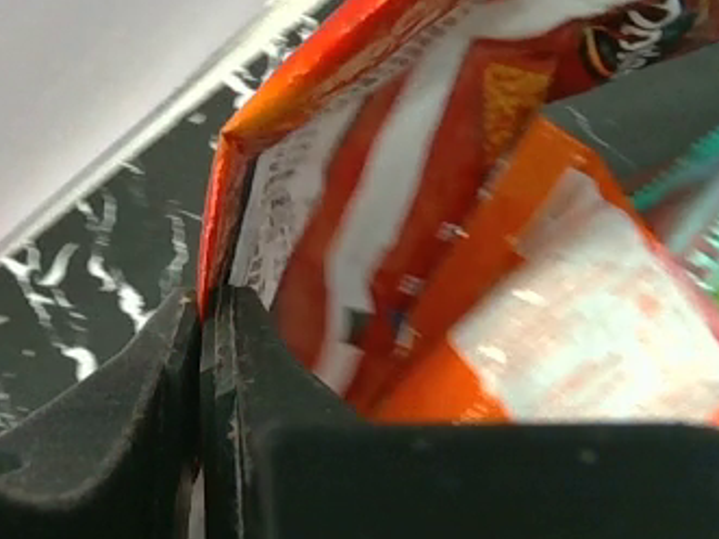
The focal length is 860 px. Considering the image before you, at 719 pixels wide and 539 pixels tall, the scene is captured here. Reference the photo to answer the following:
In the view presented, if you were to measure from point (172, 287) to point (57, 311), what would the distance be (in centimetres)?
6.0

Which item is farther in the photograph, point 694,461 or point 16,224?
point 16,224

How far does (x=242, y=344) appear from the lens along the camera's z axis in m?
0.11

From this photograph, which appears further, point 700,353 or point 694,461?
point 700,353

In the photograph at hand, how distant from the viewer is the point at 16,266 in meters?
0.39

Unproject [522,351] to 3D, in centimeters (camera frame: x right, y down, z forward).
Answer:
(4.0, 2.0, 22.3)

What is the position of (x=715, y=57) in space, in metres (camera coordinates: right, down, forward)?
(0.123, -0.074, 0.308)

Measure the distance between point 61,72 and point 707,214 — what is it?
0.854 ft

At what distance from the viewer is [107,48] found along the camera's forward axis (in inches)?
14.21

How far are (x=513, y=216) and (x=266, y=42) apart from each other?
186mm

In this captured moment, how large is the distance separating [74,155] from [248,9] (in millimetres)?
106

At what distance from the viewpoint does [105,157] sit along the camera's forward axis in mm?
389

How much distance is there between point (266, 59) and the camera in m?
0.37

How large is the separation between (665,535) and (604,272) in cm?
20.1

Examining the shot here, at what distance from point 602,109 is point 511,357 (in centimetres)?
13.3

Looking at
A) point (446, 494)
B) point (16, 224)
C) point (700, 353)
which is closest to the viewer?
point (446, 494)

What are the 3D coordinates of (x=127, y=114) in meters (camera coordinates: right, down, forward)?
(-0.109, -0.072, 0.386)

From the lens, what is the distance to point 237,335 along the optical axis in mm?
117

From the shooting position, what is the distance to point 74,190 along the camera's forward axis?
389mm

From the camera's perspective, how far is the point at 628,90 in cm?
31.6

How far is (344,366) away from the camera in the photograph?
20.1cm

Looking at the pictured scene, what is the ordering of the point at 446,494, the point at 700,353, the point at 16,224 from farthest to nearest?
the point at 16,224, the point at 700,353, the point at 446,494

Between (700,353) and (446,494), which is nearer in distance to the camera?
(446,494)
